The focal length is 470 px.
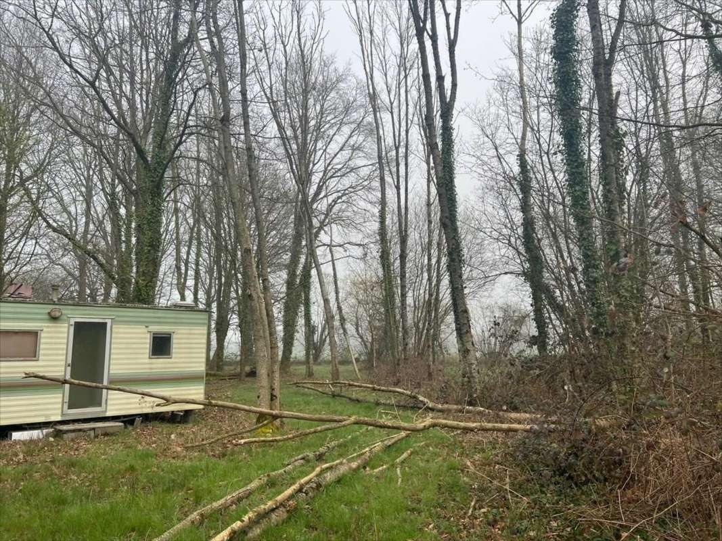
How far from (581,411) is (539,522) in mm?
1338

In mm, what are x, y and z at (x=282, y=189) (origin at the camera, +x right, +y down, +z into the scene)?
(-3628, -3769, 21766)

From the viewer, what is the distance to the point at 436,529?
13.8ft

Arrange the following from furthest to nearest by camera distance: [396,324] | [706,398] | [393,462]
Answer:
[396,324] → [393,462] → [706,398]

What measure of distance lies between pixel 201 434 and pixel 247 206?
11.5m

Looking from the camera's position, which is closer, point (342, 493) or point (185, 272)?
point (342, 493)

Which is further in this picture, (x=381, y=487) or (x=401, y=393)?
(x=401, y=393)

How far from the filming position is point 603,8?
447 inches

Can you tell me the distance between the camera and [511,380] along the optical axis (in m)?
9.15

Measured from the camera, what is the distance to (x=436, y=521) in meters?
4.35

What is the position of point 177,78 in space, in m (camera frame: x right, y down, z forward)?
(-5.91, -6.19, 15.19)

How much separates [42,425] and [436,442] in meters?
7.40

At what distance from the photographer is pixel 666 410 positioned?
388cm

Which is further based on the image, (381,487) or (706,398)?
(381,487)

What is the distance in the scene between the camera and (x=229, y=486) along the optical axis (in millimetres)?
5324

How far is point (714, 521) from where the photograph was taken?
10.4ft

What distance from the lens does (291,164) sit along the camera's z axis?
59.9 ft

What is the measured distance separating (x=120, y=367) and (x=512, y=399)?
25.8 feet

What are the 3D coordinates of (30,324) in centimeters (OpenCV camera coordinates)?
(-617, 101, 880)

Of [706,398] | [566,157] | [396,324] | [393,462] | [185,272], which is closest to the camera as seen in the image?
[706,398]

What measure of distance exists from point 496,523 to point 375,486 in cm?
139

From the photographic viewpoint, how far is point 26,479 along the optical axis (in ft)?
19.7

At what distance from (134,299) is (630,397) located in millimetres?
13615
